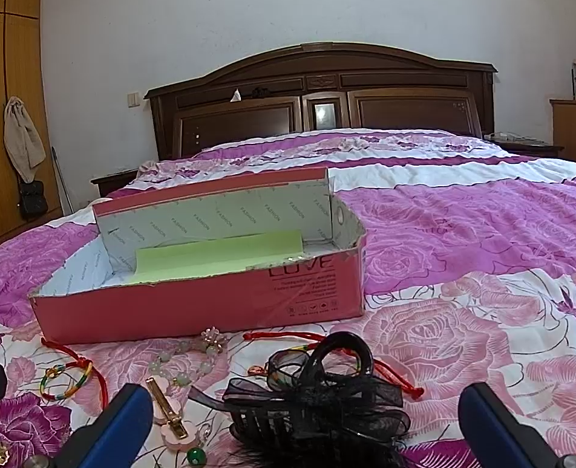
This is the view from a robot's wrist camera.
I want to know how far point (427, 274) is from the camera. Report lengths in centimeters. That's 29.5 cm.
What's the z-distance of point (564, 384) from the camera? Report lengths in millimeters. It's about 138 mm away.
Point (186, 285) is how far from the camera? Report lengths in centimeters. Around 24.3 cm.
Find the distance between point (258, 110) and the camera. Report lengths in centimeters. Looks like 199.0 cm.
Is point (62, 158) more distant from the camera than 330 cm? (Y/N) N
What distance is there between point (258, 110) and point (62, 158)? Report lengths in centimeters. I get 144.2 cm.
